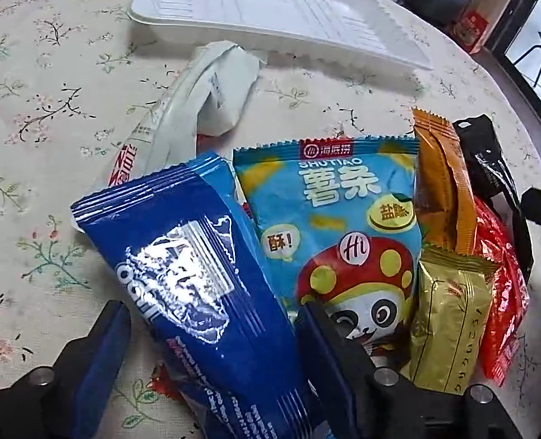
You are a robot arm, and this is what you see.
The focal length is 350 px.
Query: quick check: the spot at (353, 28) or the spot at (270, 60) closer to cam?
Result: spot at (270, 60)
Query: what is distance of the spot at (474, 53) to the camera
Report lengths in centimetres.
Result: 184.4
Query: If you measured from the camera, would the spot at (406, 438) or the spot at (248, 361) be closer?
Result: spot at (406, 438)
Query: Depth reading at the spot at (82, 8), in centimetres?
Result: 22.6
